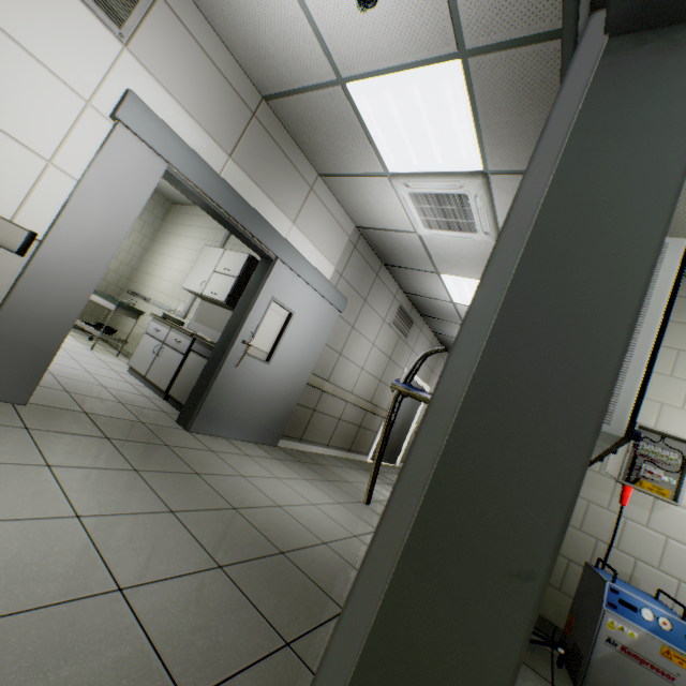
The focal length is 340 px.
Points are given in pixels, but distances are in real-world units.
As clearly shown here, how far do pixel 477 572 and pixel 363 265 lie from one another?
5025 mm

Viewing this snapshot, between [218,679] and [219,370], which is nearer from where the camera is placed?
[218,679]

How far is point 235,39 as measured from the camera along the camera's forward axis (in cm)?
282

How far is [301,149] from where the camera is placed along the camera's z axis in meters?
3.80

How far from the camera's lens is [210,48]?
9.41 feet

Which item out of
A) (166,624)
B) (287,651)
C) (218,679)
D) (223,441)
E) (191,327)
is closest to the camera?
(218,679)

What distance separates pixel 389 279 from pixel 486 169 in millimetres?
3140

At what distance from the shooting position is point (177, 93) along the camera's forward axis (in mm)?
2770

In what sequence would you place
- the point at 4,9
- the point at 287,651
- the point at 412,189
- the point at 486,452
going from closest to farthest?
the point at 486,452, the point at 287,651, the point at 4,9, the point at 412,189

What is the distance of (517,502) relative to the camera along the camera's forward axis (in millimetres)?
606

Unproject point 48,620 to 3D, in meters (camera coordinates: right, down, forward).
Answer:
(-0.93, 0.88, 1.09)

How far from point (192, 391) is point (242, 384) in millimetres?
544

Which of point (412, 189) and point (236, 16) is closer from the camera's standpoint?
point (236, 16)

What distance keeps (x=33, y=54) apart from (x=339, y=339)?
4130mm

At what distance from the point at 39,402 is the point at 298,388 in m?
2.77

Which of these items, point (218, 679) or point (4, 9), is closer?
point (218, 679)

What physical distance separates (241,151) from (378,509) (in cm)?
414

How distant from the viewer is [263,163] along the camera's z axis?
11.6 feet

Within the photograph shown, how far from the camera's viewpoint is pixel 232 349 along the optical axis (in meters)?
3.76

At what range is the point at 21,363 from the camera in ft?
7.90

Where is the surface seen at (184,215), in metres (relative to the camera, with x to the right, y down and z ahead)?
(-3.33, -2.68, 7.23)

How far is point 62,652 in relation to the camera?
40.0 inches

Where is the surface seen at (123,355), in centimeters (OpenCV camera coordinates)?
(-409, 23, 640)
